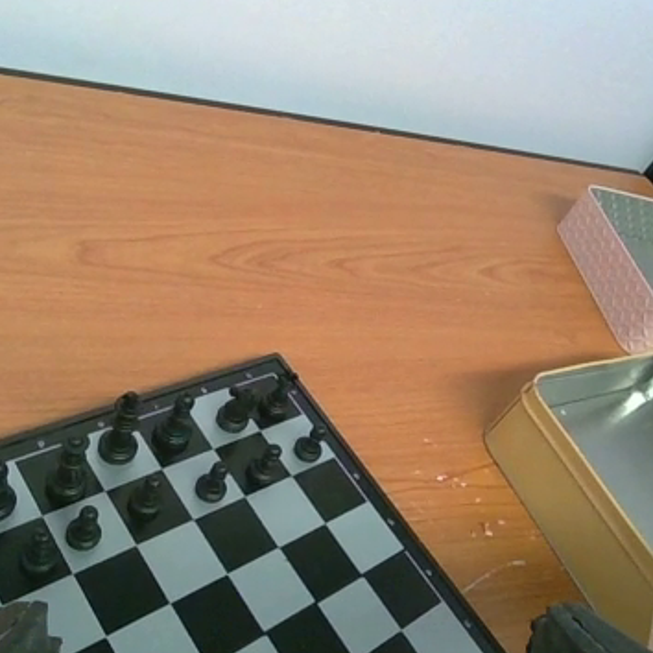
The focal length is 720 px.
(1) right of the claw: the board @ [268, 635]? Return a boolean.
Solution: False
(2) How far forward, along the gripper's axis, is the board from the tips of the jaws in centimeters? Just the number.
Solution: 17.7
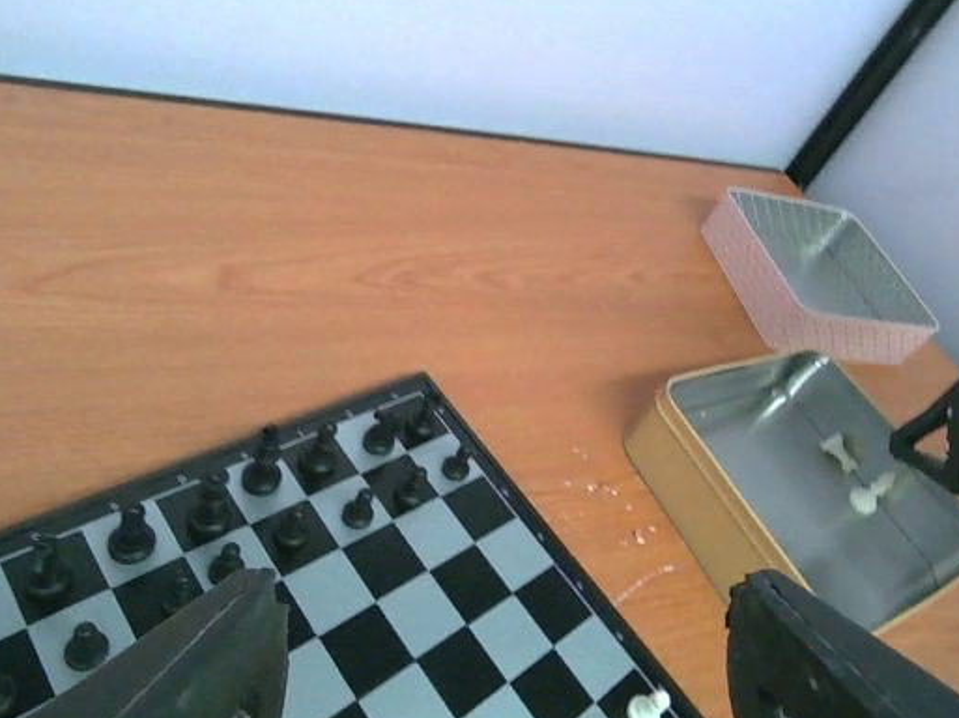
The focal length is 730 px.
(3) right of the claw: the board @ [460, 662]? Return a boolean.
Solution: False
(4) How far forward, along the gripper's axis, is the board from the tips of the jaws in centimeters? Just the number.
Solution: 17.3
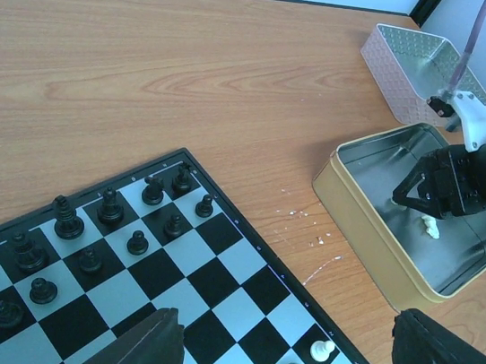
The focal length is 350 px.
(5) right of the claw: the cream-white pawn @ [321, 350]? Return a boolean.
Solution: True
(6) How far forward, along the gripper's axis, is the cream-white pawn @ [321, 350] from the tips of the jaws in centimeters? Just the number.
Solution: 12.9
